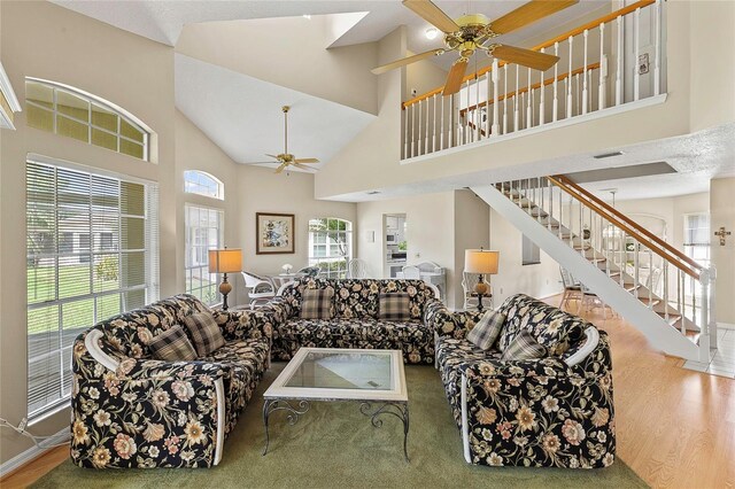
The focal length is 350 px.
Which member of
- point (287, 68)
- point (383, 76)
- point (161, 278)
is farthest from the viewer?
point (383, 76)

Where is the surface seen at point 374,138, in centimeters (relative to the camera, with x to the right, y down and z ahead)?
(13, -188, 613)

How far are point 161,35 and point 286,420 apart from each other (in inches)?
144

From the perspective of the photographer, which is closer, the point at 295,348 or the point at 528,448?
the point at 528,448

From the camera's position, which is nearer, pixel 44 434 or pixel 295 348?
pixel 44 434

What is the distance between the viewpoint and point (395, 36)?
600 centimetres

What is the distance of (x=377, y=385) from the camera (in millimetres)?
2439

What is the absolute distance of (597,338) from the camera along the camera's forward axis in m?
2.13

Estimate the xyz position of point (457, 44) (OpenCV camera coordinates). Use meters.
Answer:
(0.65, -1.45, 2.52)

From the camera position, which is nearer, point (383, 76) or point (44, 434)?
point (44, 434)

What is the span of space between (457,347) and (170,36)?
13.1 feet

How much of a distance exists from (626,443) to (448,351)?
4.37ft

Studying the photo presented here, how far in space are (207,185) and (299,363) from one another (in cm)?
446

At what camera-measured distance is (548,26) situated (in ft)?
20.4

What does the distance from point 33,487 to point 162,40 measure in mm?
3609

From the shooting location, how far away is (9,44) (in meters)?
2.17

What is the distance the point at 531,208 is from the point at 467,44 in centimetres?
317

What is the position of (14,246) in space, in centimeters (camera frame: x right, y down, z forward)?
(-222, 1, 218)

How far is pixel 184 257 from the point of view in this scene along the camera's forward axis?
5.42 meters

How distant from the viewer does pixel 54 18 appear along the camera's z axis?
2.45 m

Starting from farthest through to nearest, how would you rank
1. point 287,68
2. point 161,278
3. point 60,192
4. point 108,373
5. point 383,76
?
point 383,76, point 287,68, point 161,278, point 60,192, point 108,373

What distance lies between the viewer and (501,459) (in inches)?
82.1

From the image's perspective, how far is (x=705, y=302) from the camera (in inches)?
152
